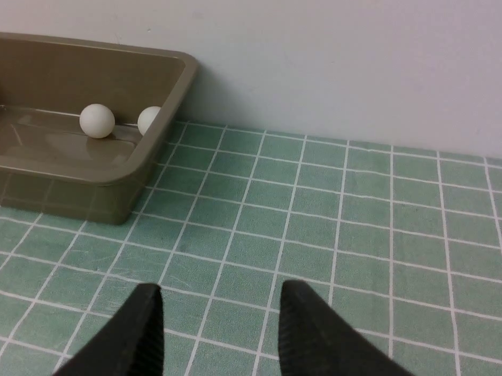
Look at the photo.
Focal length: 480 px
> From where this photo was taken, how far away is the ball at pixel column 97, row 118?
Depth: 56.1cm.
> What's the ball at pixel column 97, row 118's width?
4.0cm or so.
